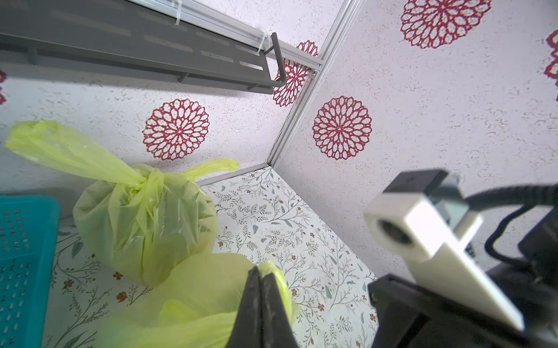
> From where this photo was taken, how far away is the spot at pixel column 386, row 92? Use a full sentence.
Seen from the camera, the spot at pixel column 386, row 92 lies at a depth of 23.0 inches.
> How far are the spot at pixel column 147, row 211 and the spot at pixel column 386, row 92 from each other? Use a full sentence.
A straight line from the spot at pixel column 147, row 211 to the spot at pixel column 386, row 92 would be 26.5 inches long.
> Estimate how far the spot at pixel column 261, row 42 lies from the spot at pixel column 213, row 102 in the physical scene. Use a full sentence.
Measured in 3D, the distance from the spot at pixel column 213, row 102 to the spot at pixel column 261, row 42 is 6.8 inches.
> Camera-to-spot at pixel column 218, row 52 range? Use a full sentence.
Seen from the camera, the spot at pixel column 218, row 52 lies at a depth of 14.2 inches.
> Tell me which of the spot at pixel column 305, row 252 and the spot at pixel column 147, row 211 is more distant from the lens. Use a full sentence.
In this photo, of the spot at pixel column 305, row 252 and the spot at pixel column 147, row 211, the more distant one is the spot at pixel column 305, row 252.
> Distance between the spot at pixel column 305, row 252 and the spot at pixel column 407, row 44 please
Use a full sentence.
From the spot at pixel column 305, row 252 to the spot at pixel column 407, row 44 it is 24.3 inches.
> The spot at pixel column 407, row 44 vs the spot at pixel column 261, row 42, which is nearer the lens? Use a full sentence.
The spot at pixel column 407, row 44 and the spot at pixel column 261, row 42 differ in depth, and the closer of them is the spot at pixel column 261, row 42.
